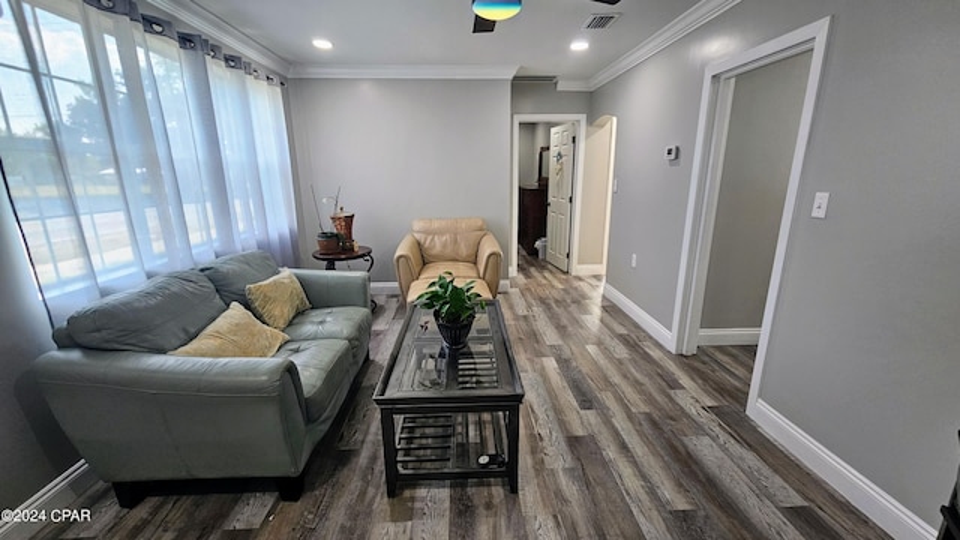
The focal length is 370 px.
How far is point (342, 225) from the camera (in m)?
3.557
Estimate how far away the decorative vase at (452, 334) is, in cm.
185.1
